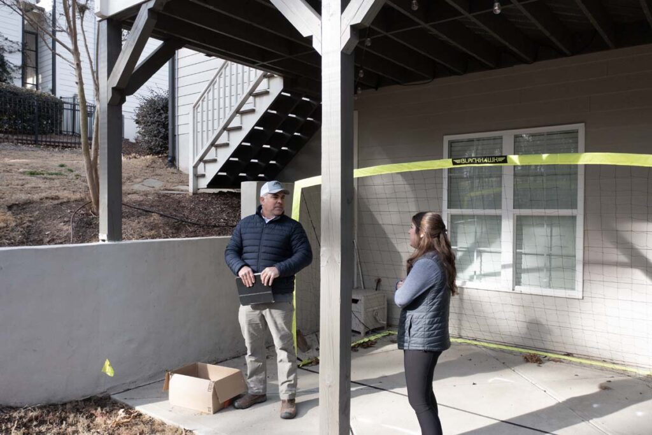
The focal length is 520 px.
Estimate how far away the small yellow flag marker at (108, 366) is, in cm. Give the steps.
Edges: (108, 358), (108, 376)
True size across the view: about 14.0 cm
Size in pixels = 376 - 358 = 18 px
Distance from the camera = focal length * true size / size in pixels = 520 * 14.0 / 18 = 404.4 cm
